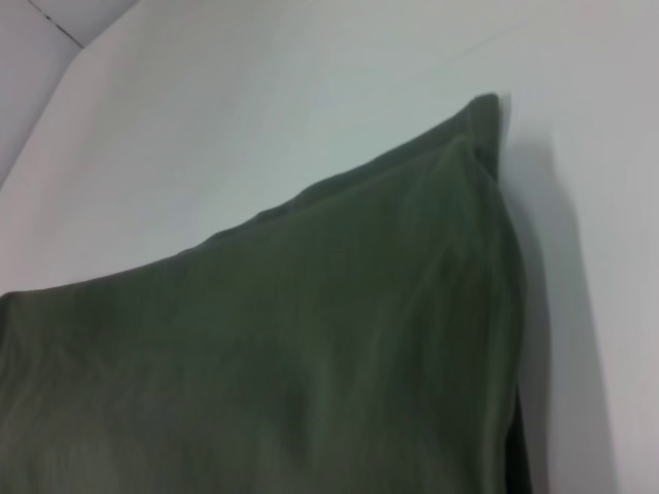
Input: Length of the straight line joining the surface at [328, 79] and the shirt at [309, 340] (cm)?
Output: 23.7
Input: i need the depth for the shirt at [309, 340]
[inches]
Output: 12.6
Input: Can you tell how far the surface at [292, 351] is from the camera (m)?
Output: 0.323
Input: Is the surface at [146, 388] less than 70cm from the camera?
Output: yes
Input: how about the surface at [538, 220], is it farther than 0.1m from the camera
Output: yes
